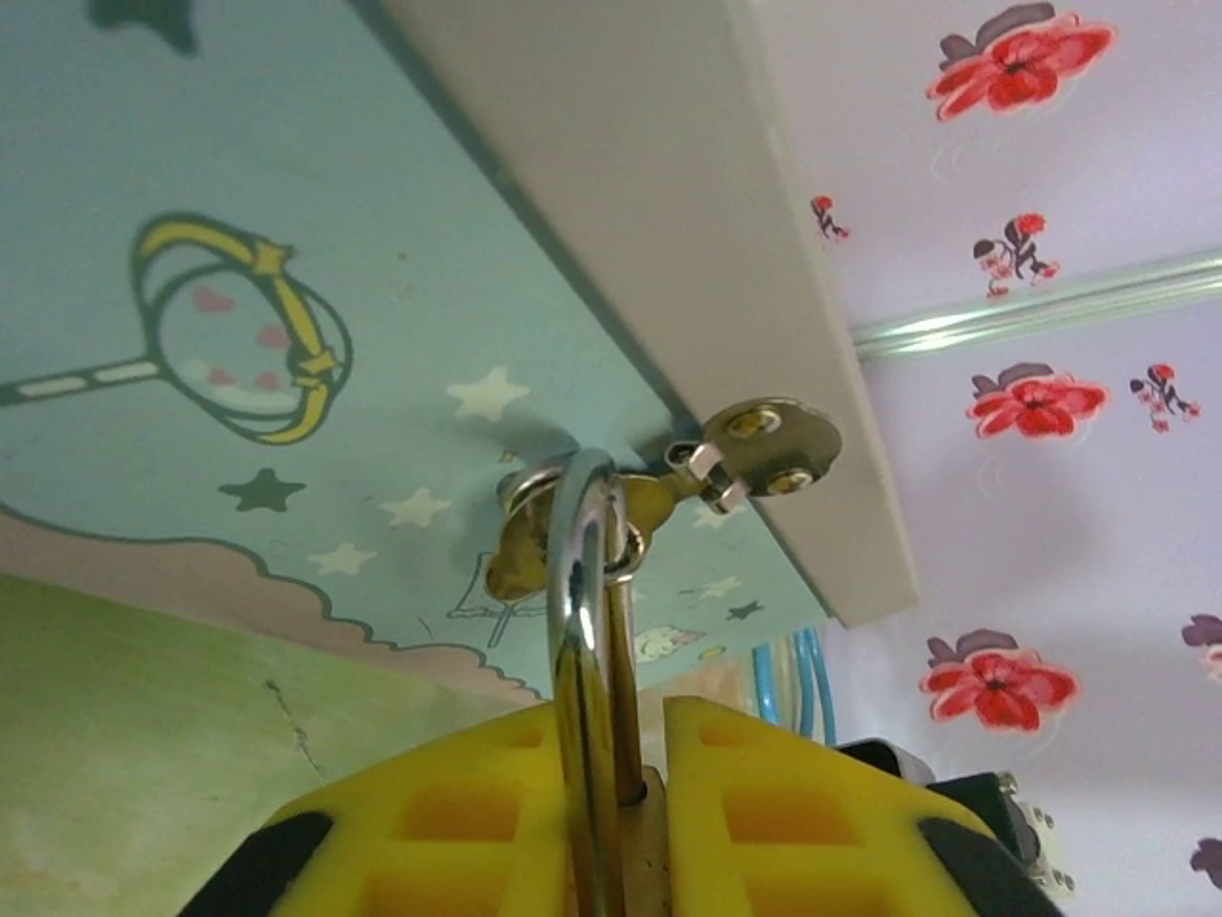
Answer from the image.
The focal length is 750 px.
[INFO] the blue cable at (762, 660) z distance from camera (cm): 42.9
